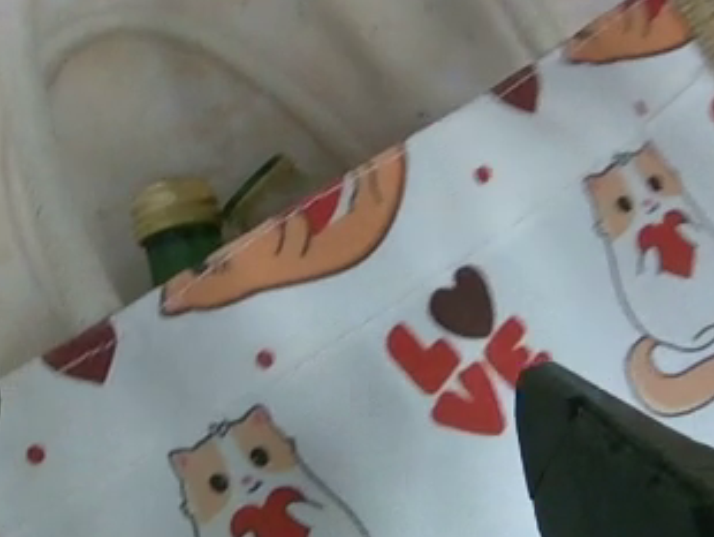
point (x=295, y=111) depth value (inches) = 12.6
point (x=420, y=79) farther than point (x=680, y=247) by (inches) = 5.1
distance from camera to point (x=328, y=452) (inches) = 7.1
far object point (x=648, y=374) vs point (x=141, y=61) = point (x=141, y=61)
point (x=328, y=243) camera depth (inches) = 7.2
